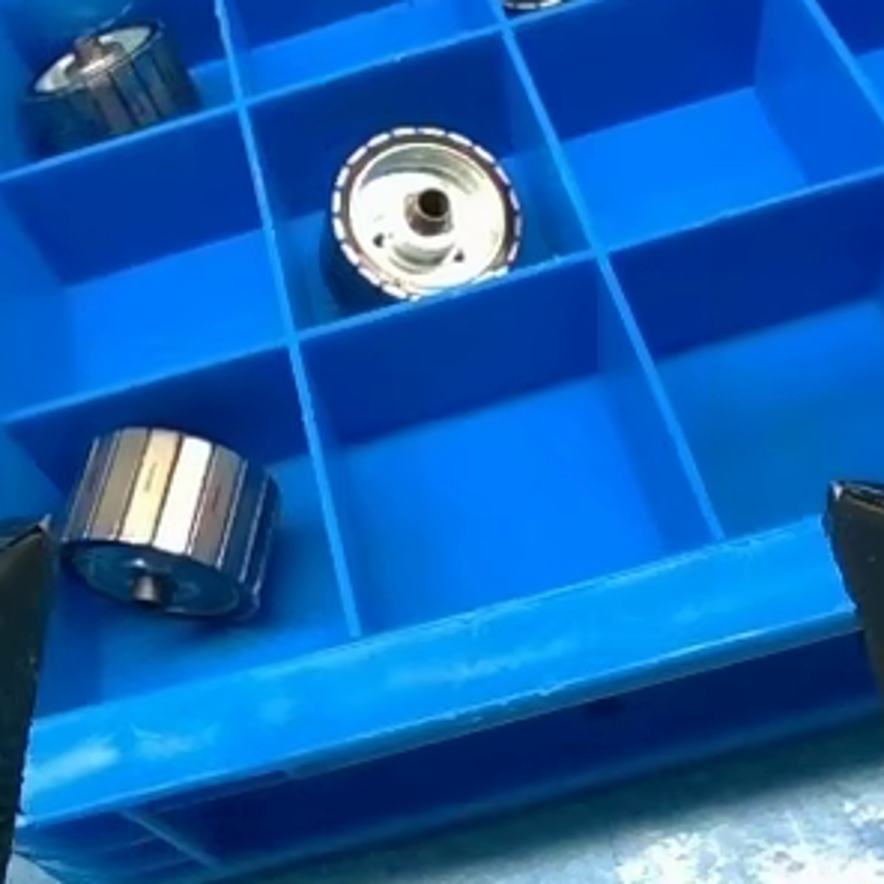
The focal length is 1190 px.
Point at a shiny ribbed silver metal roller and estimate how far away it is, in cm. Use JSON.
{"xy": [168, 527], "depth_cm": 19.1}
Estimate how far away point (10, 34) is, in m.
0.27
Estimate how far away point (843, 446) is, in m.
0.20
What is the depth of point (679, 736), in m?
0.18
